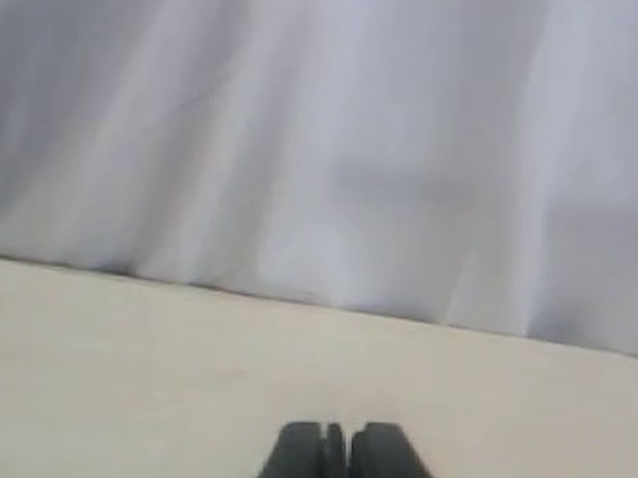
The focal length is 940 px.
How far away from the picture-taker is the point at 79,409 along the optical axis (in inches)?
20.39

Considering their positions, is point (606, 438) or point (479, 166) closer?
point (606, 438)

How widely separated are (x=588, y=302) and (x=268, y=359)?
258mm

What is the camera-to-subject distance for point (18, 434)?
0.487m

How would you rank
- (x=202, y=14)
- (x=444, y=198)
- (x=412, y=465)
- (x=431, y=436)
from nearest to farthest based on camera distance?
(x=412, y=465)
(x=431, y=436)
(x=202, y=14)
(x=444, y=198)

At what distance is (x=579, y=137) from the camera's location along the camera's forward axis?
66.2cm

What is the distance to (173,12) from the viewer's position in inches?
23.93

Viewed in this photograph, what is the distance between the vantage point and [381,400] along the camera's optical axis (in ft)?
1.933

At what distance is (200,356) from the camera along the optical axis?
59.8 cm

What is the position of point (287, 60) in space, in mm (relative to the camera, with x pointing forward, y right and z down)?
(627, -21, -117)

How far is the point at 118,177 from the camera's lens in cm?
65.4

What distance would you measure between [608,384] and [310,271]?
9.06 inches

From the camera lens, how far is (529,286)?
698 millimetres

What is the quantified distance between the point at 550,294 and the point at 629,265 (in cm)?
6.1

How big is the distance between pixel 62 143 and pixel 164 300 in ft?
0.413

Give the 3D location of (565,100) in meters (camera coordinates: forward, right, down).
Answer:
(0.652, 0.170, -0.095)

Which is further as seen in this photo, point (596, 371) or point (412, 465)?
point (596, 371)

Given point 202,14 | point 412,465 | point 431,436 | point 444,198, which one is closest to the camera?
point 412,465

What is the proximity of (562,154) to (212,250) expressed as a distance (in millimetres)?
258

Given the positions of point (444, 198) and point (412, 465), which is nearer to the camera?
point (412, 465)

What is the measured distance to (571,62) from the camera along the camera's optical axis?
25.29 inches

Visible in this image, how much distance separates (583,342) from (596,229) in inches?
3.70

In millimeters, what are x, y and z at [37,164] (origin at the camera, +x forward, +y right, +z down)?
(655, -191, -50)
